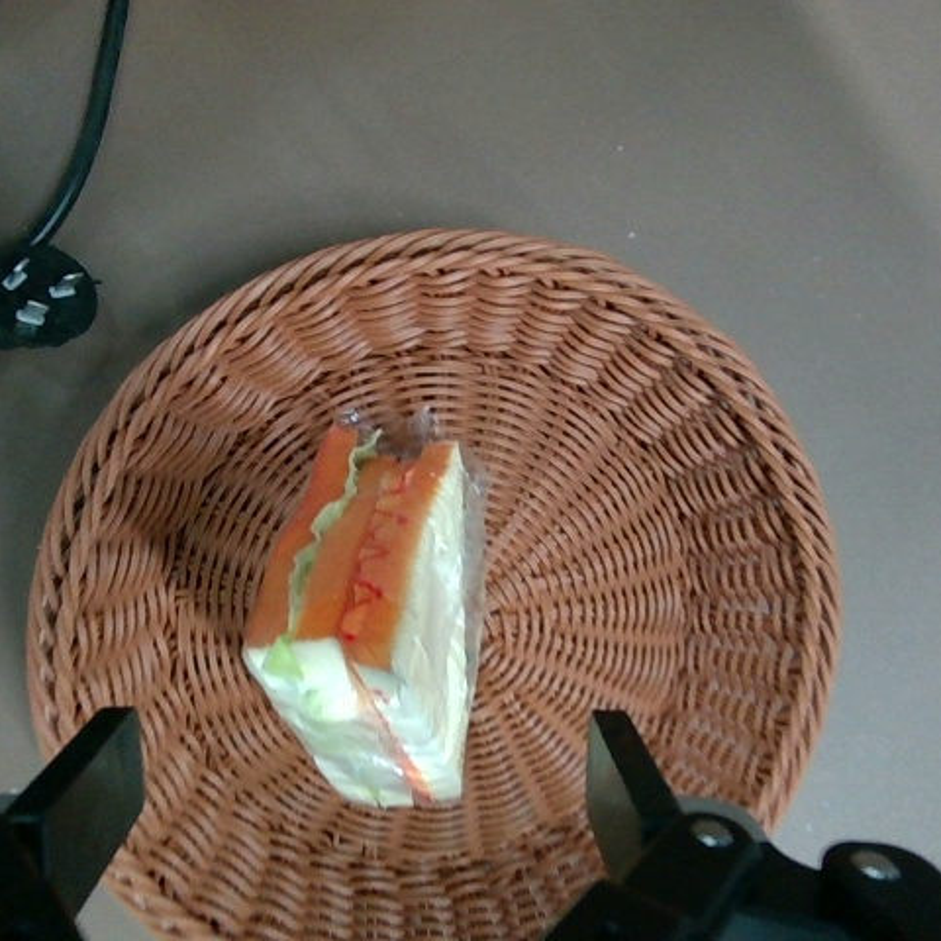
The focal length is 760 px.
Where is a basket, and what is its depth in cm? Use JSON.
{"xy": [663, 587], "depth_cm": 32.0}
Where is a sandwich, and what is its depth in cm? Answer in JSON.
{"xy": [353, 645], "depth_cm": 18.6}
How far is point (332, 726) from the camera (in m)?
0.215
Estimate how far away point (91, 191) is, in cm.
28.8
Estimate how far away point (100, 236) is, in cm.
28.9
